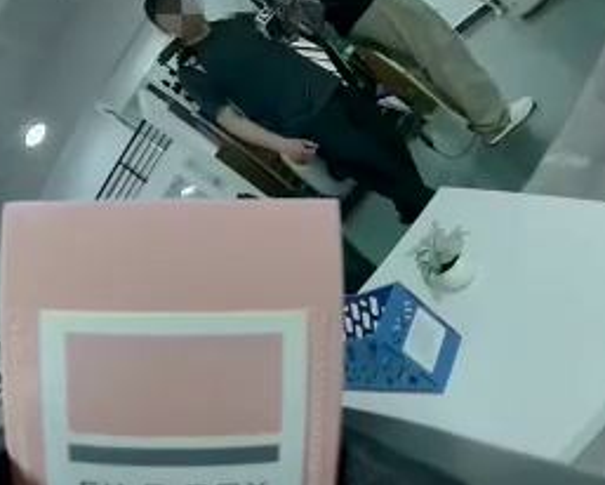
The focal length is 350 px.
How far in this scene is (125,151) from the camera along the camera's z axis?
18.144 feet

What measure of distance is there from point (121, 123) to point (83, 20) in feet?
6.302

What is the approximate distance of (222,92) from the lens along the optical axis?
4.364ft

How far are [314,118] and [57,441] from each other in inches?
56.56

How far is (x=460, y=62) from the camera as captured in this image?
153.5 centimetres

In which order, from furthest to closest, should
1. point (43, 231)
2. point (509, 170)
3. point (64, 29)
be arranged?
1. point (64, 29)
2. point (509, 170)
3. point (43, 231)

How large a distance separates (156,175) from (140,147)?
595mm

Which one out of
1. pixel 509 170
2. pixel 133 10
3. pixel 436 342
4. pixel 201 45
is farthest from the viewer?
pixel 133 10

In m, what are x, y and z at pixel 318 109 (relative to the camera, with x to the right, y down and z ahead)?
(0.081, -0.520, 1.384)

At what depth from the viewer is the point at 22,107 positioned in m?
4.038

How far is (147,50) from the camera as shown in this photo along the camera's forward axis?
559.8 centimetres

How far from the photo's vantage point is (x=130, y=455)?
6.5cm

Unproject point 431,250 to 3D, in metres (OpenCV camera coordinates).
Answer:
(0.196, 0.013, 0.557)

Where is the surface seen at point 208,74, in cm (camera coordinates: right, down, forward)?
(-34.8, -67.6, 129.6)

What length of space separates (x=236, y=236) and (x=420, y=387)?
46.3cm

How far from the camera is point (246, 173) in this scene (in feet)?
9.516

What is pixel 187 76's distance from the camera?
51.59 inches

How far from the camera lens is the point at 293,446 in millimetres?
78

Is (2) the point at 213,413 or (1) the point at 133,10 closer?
(2) the point at 213,413

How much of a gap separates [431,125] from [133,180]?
4.805 metres

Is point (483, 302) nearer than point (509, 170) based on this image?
Yes

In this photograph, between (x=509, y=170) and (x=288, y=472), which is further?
(x=509, y=170)

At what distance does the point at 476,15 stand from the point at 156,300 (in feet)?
12.779
